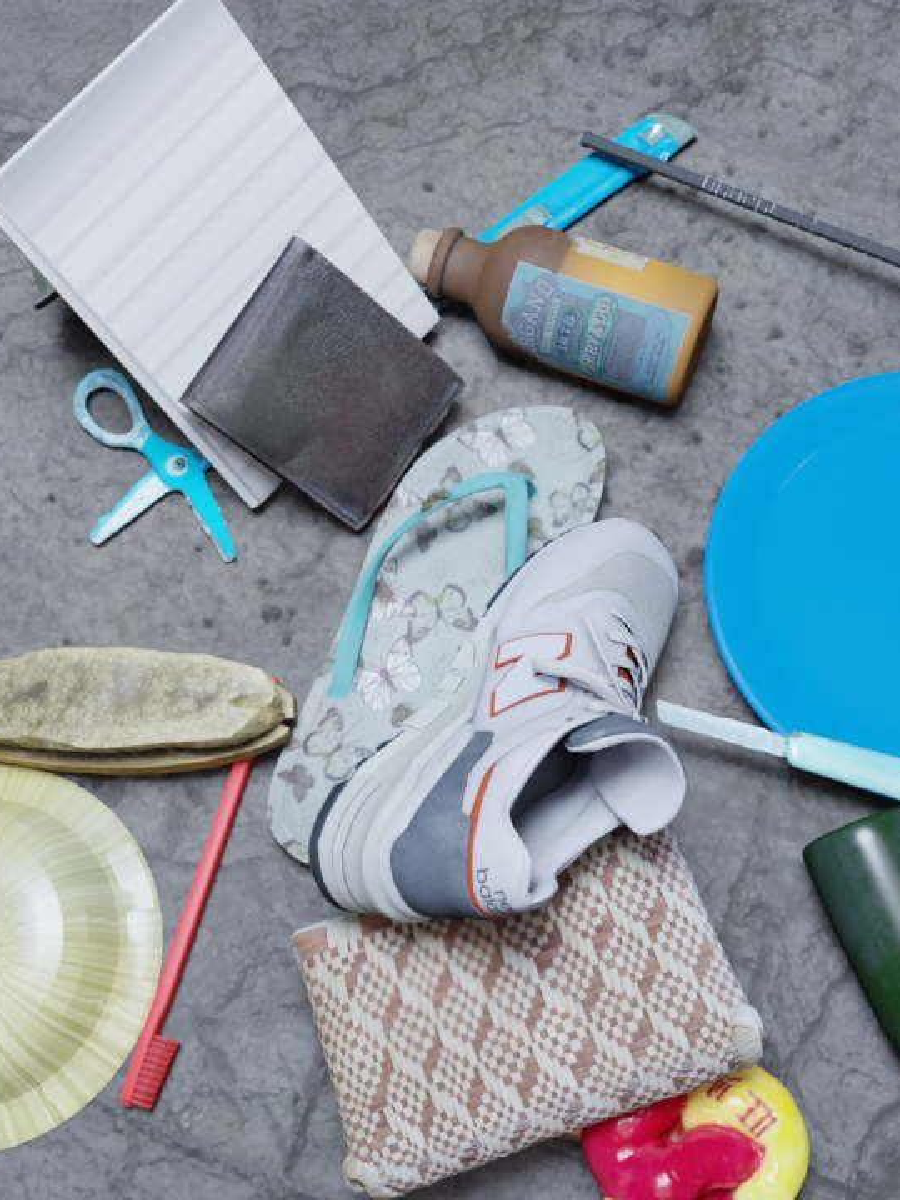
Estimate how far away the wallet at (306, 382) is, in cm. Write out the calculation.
Edges: (235, 318), (417, 453)
Physical size across the line of sight ≈ 11.3 cm
Size in pixels = √((417 − 235)² + (453 − 318)²) = 227 px
Focal length ≈ 1530 px
Distance from the camera = focal length × physical size ÷ size in pixels = 1530 × 11.3 ÷ 227 = 76.2 cm
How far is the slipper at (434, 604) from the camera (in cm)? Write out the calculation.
Edges: (588, 419), (266, 802)
Physical size across the line of sight ≈ 24.5 cm
Size in pixels = √((588 − 266)² + (802 − 419)²) = 500 px
Distance from the camera = focal length × physical size ÷ size in pixels = 1530 × 24.5 ÷ 500 = 75.0 cm
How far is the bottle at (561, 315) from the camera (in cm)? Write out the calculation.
Edges: (410, 252), (704, 346)
Physical size across the line of sight ≈ 16.0 cm
Size in pixels = √((704 − 410)² + (346 − 252)²) = 309 px
Distance from the camera = focal length × physical size ÷ size in pixels = 1530 × 16.0 ÷ 309 = 79.2 cm
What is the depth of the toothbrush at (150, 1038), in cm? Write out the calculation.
Edges: (251, 758), (133, 1107)
Physical size across the line of sight ≈ 17.6 cm
Size in pixels = √((251 − 133)² + (1107 − 758)²) = 368 px
Distance from the camera = focal length × physical size ÷ size in pixels = 1530 × 17.6 ÷ 368 = 73.2 cm
